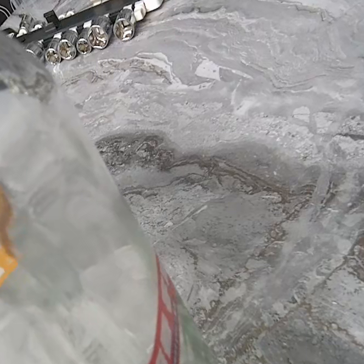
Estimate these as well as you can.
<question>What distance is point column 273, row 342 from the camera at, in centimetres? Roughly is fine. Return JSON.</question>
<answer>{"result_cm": 21}</answer>
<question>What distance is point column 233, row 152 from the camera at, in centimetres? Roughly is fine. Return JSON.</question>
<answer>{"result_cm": 31}</answer>
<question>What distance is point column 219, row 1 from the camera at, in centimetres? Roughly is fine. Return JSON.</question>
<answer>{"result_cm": 46}</answer>
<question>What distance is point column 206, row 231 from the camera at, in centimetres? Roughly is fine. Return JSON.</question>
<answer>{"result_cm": 27}</answer>
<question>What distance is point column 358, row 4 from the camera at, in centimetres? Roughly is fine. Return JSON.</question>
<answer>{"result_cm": 37}</answer>
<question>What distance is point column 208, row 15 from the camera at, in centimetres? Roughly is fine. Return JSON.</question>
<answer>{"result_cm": 44}</answer>
